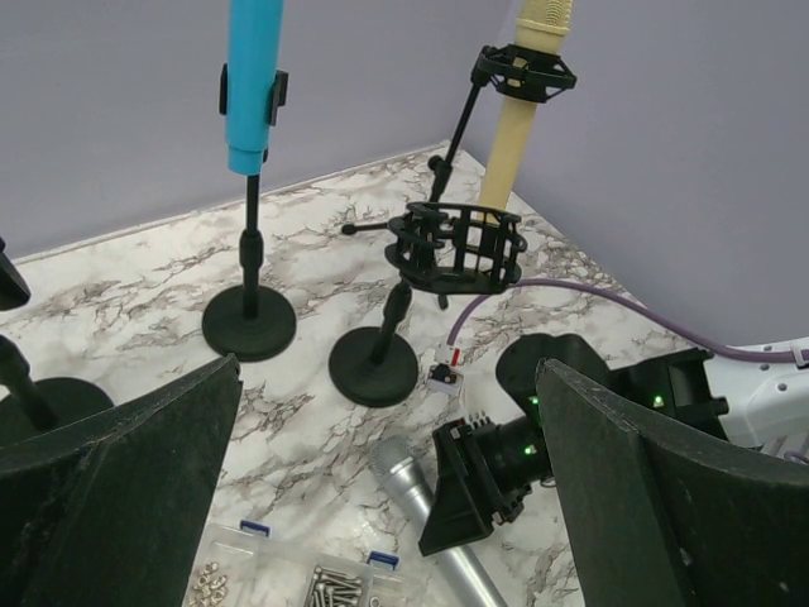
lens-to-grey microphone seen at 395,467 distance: 49.2 cm
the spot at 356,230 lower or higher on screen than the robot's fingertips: higher
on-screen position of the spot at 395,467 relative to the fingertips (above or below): below
